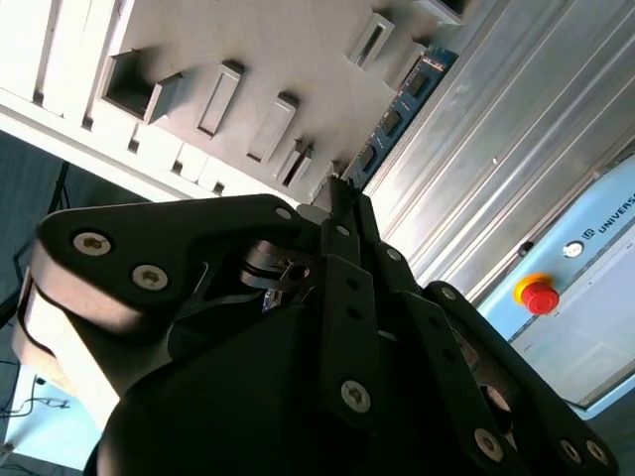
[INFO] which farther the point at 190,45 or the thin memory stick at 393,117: the point at 190,45
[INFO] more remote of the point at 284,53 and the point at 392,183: the point at 392,183
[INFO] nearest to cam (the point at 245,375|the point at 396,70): the point at 245,375
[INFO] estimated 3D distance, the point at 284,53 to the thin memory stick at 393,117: 6.7 inches
